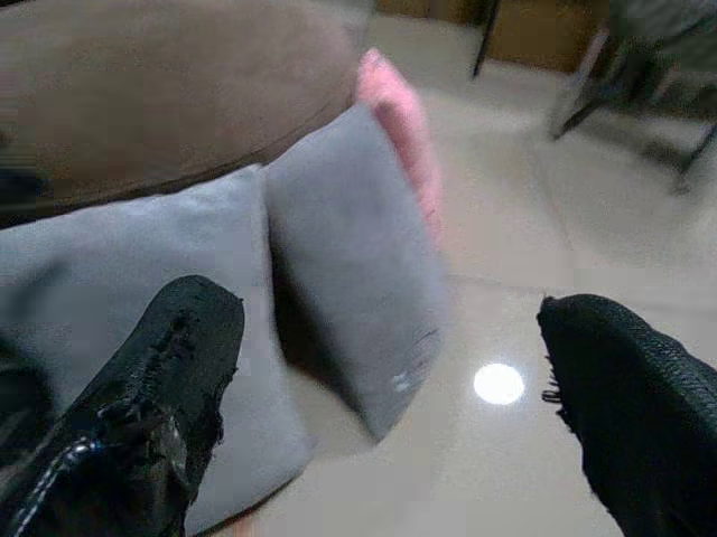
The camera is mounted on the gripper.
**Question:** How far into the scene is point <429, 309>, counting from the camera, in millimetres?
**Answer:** The z-distance from the camera to point <429, 309> is 621 mm.

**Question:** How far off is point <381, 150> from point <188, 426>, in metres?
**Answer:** Point <188, 426> and point <381, 150> sit about 0.537 m from each other.

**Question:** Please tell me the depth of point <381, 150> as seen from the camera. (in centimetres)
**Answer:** From the viewpoint of this photo, point <381, 150> is 57.7 cm away.

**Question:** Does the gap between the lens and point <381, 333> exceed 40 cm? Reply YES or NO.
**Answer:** YES.

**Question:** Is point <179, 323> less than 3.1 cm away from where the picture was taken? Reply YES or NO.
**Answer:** NO.

